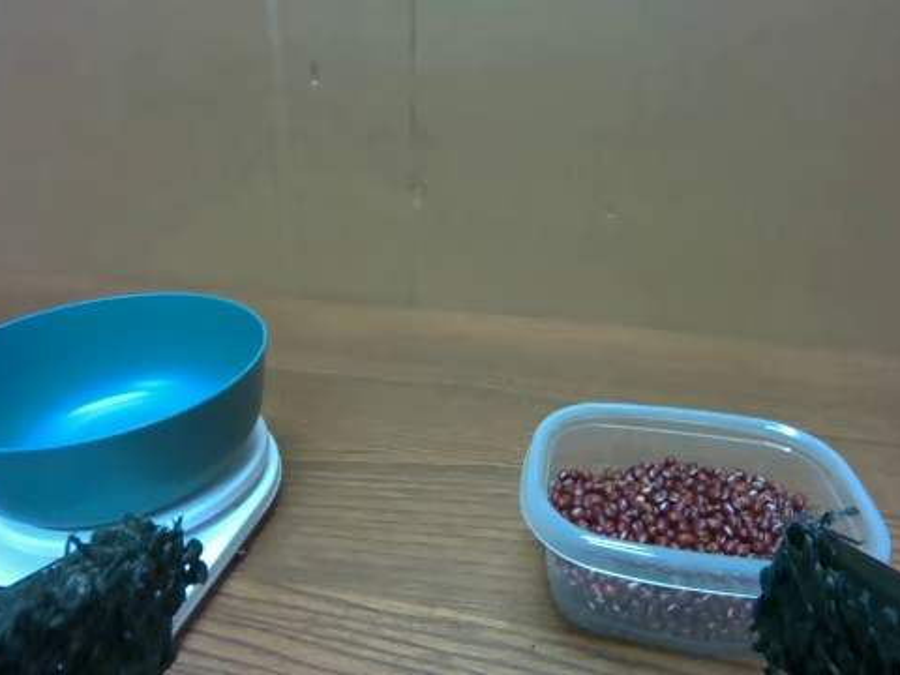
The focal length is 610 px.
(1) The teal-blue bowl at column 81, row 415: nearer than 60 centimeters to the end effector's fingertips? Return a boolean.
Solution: true
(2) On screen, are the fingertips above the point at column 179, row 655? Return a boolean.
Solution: true
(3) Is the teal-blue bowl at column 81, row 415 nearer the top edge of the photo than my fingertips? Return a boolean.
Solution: true
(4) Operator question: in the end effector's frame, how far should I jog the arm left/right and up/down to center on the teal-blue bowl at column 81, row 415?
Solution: 24.6 centimeters left and 12.7 centimeters down
